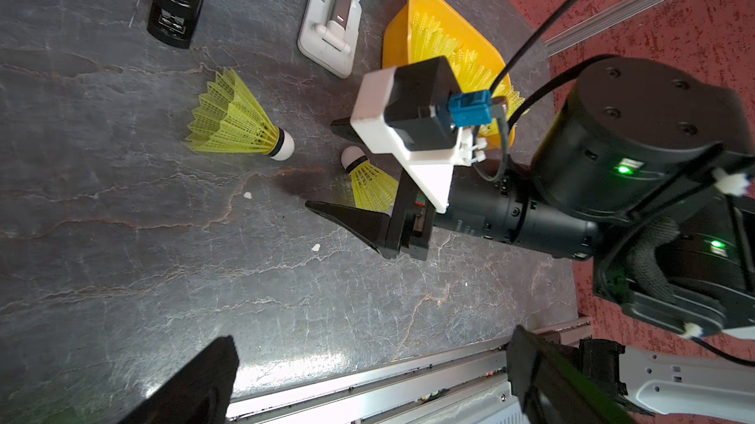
Ignoring left-right and up-down, how far ahead of the fingers along the approach axis is the yellow shuttlecock at (x=231, y=126)? Round it. Tell me briefly.
It's 0.14 metres.
Checking alignment with the yellow shuttlecock at (x=231, y=126): does the arm go left or right? Tell me briefly.
Should be left.
Going by the picture from the wrist, should the gripper shift up or shift down to point at the yellow shuttlecock at (x=231, y=126)? Tell me briefly.
Head up to aim at the yellow shuttlecock at (x=231, y=126).
